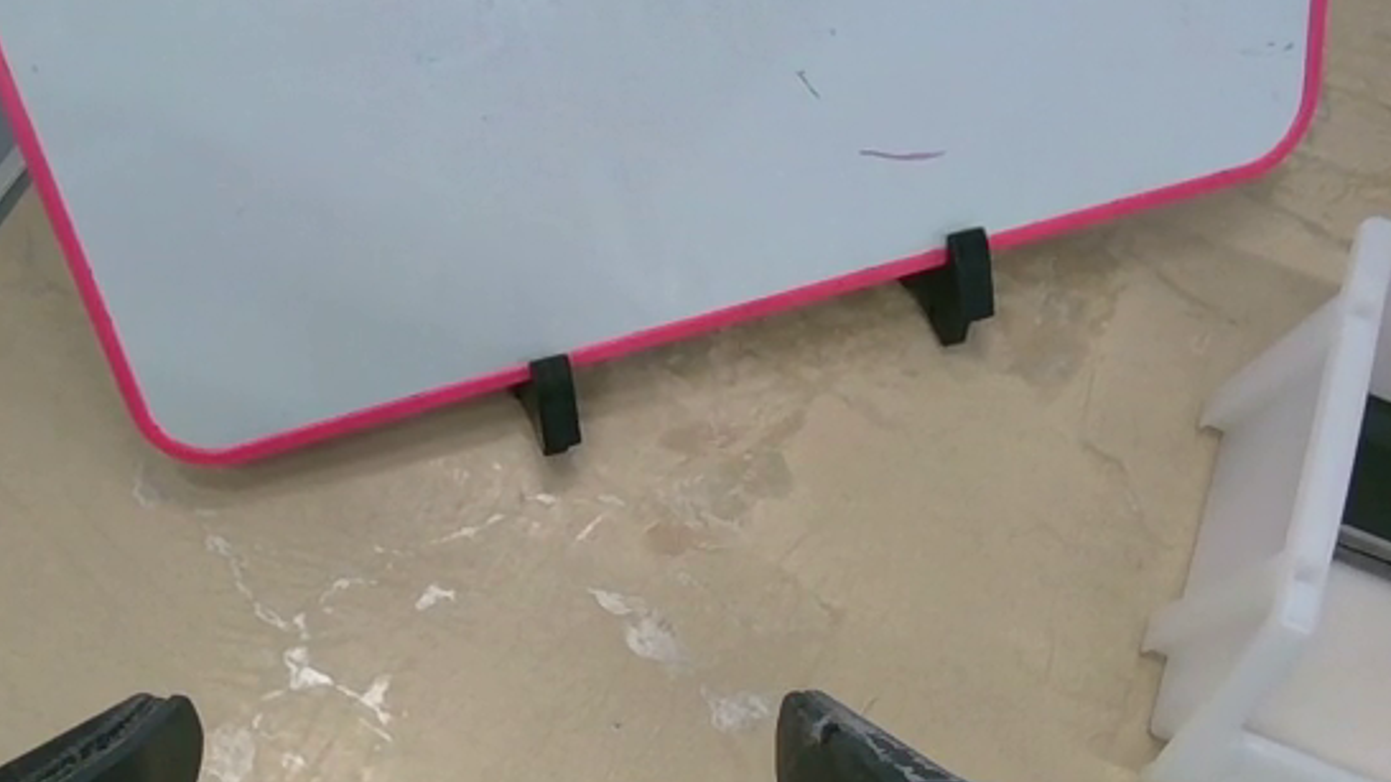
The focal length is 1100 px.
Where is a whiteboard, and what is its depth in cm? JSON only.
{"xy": [436, 143], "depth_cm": 33.1}
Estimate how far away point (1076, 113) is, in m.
0.36
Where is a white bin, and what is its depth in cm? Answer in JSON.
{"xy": [1374, 717], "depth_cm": 35.5}
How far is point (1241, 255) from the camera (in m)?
0.42
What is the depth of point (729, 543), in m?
0.37
